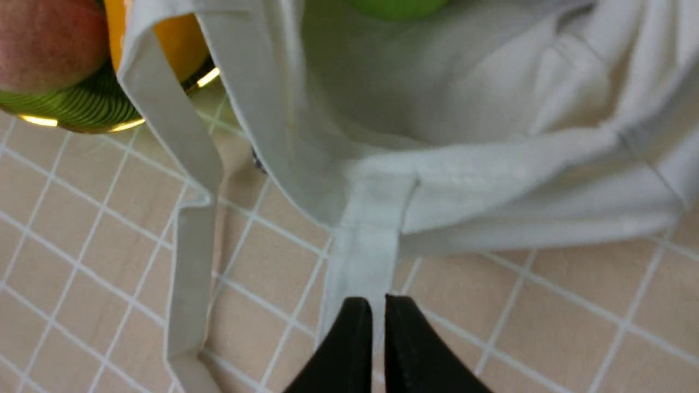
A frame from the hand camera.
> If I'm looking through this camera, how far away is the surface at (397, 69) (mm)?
256 mm
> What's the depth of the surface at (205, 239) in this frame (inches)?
11.0 in
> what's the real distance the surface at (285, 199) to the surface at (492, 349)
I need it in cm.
13.7 cm
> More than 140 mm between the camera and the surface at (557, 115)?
yep
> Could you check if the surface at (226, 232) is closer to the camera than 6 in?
nope
